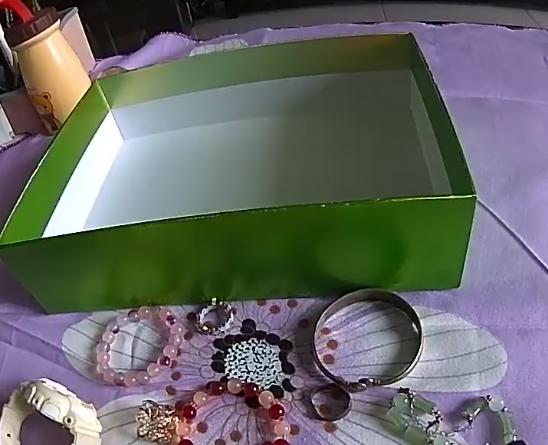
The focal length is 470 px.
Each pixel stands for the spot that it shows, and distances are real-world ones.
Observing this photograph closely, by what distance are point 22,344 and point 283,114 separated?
28.3cm

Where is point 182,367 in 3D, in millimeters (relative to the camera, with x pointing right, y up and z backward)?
(-53, -81, -255)

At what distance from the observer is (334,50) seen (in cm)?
36.8

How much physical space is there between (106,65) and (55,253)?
44.4 cm

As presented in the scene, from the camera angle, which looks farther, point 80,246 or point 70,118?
point 70,118

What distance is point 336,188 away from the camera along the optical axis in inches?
13.12

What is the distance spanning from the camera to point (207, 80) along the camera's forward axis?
395 mm

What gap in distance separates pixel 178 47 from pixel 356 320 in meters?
0.476

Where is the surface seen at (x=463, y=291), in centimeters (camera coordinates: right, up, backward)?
(11.0, -3.7, -25.7)

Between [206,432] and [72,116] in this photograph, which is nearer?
[206,432]

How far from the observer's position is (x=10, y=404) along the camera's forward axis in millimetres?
225

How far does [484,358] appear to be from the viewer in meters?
0.225

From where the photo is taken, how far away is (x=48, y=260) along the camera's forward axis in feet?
0.851

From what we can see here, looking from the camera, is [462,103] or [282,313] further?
[462,103]

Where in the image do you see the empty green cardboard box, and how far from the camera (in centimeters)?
(245,268), 25.7 centimeters

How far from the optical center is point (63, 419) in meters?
0.210

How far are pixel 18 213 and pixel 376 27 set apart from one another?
454 millimetres

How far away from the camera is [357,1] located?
1.778m
